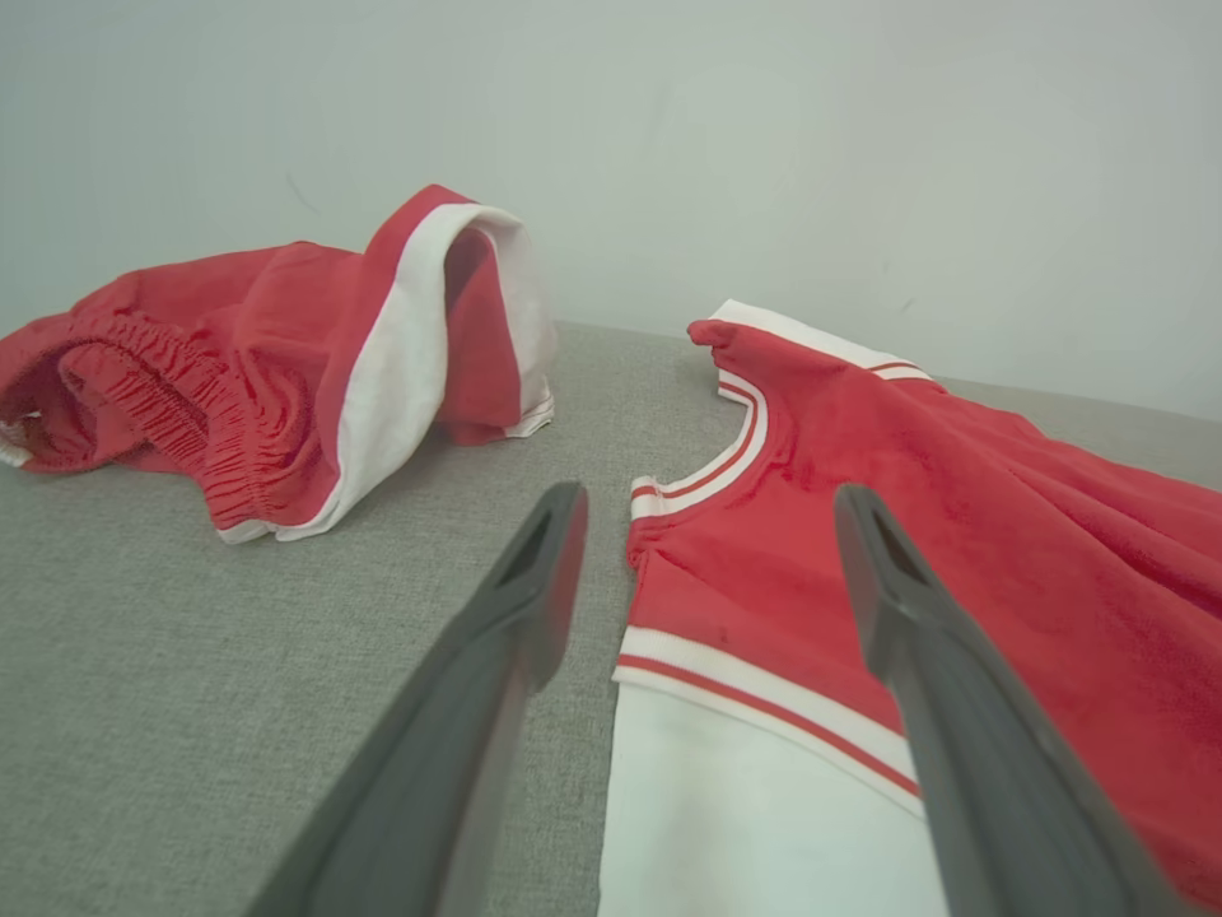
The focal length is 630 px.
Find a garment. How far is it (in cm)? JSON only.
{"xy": [255, 371], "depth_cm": 21.9}
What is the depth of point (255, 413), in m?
0.223
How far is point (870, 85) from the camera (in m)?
0.511
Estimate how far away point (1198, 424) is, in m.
0.460
